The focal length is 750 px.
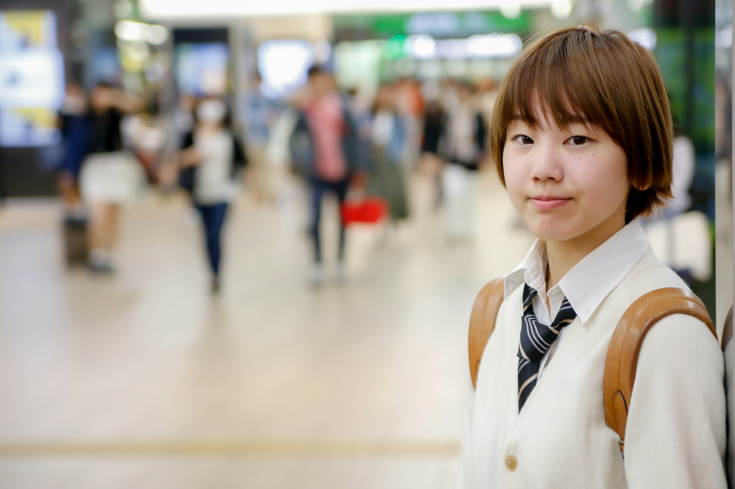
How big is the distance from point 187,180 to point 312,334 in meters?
2.17

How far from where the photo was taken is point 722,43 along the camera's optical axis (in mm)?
1009

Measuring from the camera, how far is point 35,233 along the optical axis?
34.9 feet

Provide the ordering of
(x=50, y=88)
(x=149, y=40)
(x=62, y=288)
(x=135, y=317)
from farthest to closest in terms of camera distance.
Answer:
(x=149, y=40) > (x=50, y=88) > (x=62, y=288) > (x=135, y=317)

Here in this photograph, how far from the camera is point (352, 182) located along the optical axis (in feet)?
25.9

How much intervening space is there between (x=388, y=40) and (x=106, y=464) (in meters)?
20.5

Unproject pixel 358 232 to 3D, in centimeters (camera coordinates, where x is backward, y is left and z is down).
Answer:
(-1049, 13, -17)

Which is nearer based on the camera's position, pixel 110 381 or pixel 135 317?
pixel 110 381

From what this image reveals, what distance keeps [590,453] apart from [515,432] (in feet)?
0.38

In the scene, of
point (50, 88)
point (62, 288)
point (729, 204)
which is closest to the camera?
point (729, 204)

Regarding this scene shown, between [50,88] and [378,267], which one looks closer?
[378,267]

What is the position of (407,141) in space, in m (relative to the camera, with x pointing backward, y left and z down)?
(-12.89, -0.69, -1.76)

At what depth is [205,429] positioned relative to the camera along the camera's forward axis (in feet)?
12.4

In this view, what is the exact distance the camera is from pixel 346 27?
70.4ft

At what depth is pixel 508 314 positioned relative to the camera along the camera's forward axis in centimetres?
121

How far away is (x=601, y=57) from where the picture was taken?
0.97 metres

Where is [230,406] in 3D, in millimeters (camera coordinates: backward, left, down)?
(-4094, 745, 884)

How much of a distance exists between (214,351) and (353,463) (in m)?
2.03

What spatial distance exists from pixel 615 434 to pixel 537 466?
0.11 meters

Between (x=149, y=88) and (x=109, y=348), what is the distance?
42.6 feet

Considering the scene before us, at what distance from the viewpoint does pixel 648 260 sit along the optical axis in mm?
1051

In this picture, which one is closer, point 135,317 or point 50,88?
point 135,317

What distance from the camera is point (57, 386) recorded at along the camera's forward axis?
452 cm
